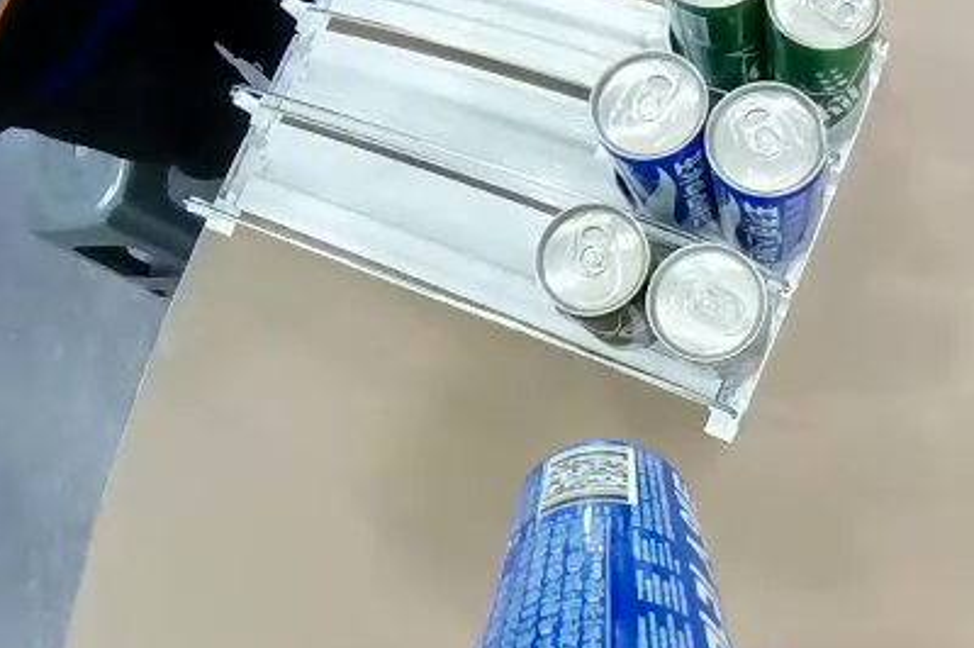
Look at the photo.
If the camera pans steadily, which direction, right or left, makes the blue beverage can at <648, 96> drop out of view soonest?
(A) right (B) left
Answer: B
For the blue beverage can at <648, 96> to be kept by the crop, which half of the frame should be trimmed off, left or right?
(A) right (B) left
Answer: B
